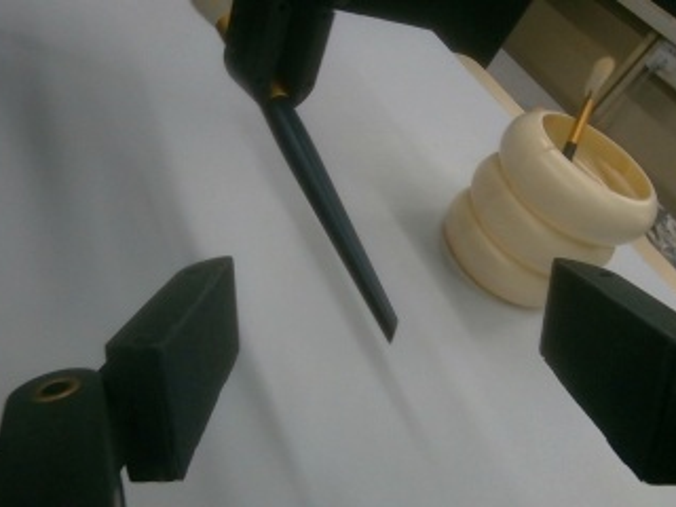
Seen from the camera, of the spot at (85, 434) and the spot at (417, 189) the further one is the spot at (417, 189).
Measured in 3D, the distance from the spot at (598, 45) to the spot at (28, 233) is 175.0 cm.
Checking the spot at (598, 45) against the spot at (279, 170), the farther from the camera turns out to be the spot at (598, 45).
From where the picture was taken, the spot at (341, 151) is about 34.7 cm away.
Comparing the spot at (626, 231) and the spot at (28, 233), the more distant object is the spot at (626, 231).
